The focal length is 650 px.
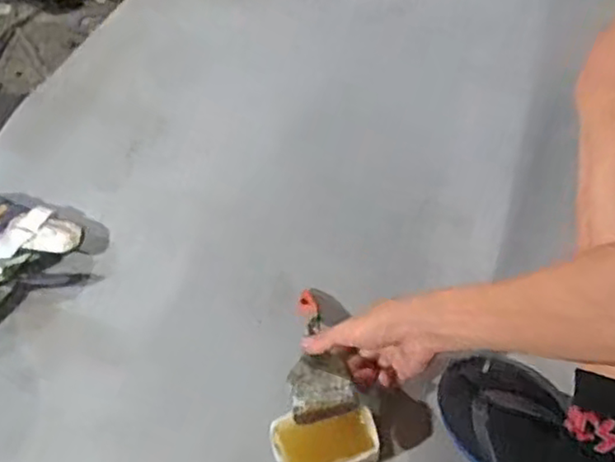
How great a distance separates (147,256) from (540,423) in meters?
0.486

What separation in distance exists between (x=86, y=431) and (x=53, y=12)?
0.743 metres

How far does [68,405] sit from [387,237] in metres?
0.415

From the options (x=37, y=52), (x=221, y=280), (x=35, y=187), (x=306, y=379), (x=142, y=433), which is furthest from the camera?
(x=37, y=52)

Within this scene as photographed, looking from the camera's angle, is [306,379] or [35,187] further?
[35,187]

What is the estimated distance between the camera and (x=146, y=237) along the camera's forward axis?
0.829m

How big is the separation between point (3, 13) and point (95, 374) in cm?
71.0

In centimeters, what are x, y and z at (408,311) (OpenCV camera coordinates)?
(9.0, 7.2, 58.1)

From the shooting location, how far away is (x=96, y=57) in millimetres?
1008

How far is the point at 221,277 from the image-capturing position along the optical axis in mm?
794

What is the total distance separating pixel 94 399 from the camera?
73.6 centimetres

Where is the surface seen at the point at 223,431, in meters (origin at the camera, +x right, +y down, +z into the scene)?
(-0.090, 0.214, 0.701)

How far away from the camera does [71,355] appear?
753 millimetres

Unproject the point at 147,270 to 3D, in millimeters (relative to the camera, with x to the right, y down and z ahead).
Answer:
(-197, 48, 804)

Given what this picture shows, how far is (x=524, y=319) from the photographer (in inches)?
19.45

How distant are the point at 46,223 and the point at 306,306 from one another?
0.348m

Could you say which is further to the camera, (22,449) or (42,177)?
(42,177)

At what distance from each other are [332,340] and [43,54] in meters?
0.736

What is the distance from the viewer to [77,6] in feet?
3.744

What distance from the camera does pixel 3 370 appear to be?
748 millimetres

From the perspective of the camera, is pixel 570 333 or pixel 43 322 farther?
pixel 43 322

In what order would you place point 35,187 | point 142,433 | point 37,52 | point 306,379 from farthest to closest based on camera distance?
point 37,52 > point 35,187 > point 142,433 > point 306,379

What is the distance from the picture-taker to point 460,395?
64.1 centimetres
